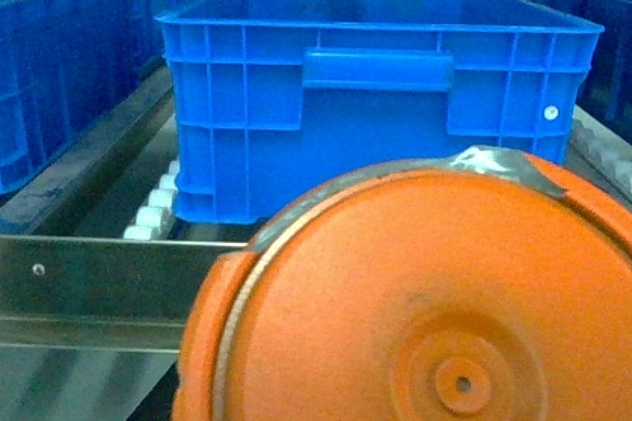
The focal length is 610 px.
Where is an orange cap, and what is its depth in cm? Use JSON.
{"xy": [456, 338], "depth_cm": 7.7}
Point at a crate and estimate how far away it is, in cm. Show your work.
Location: (312, 76)
Endpoints: (176, 103), (587, 68)
Span in the image = sqrt((587 - 176)^2 + (103 - 68)^2) = 412 px
Real span: about 30.0 cm
Depth = focal length * real span / span in the image = 610 * 30.0 / 412 = 44.4 cm
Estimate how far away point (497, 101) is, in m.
0.445
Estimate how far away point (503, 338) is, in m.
0.077
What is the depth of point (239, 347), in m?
0.077
